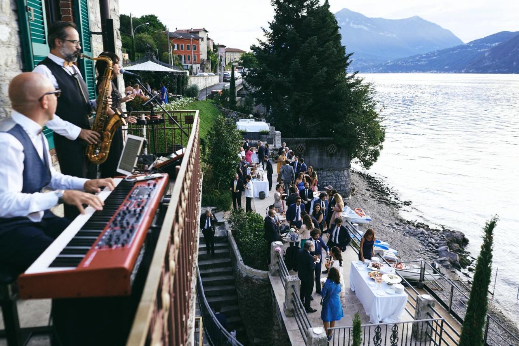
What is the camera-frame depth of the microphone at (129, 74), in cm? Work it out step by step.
Edge pixels: (119, 70), (141, 78)
Real span across the view ≈ 38.2 cm
Apparent span = √((141 - 119)² + (78 - 70)²) = 23 px
Focal length ≈ 390 px
Depth = focal length · real span / apparent span = 390 · 38.2 / 23 = 647.7 cm
